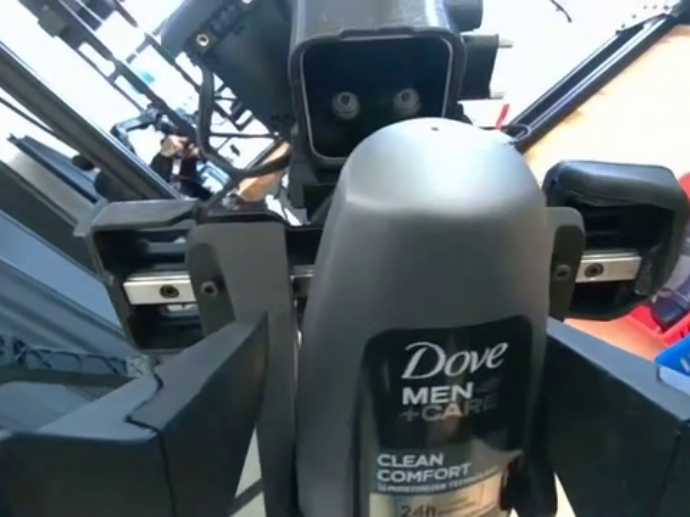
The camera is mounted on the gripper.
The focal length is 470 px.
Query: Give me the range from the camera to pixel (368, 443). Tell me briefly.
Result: Along the camera's viewing axis, pixel (368, 443) is 7.9 cm out.
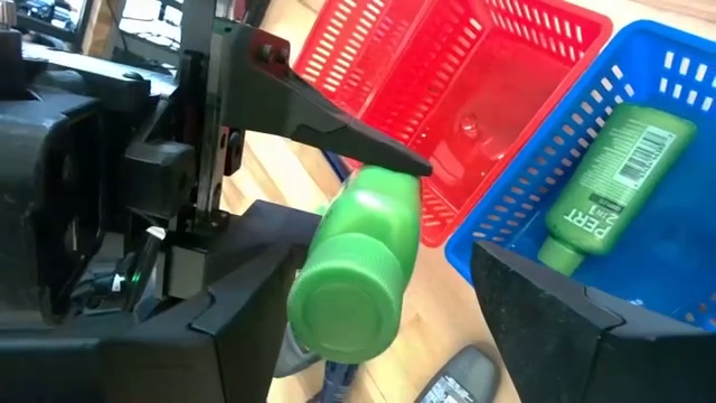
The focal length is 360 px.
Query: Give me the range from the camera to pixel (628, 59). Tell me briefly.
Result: Along the camera's viewing axis, pixel (628, 59) is 18.0 cm out.
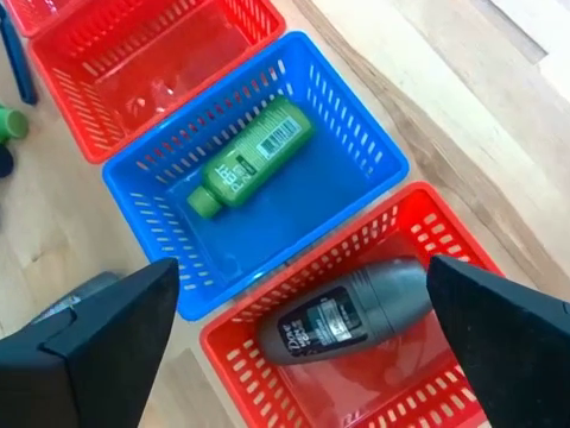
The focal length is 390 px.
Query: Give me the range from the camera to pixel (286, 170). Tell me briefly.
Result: Along the camera's viewing axis, pixel (286, 170) is 27.8 cm out.
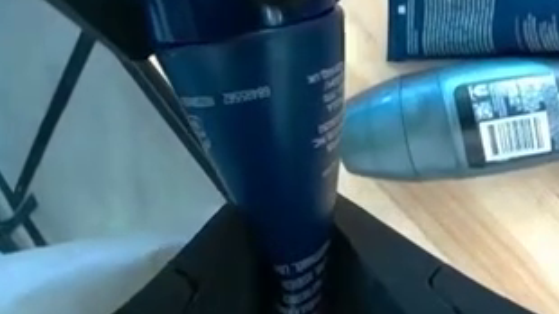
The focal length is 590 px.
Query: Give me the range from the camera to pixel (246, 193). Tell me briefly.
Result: Along the camera's viewing axis, pixel (246, 193) is 8.2 cm out.
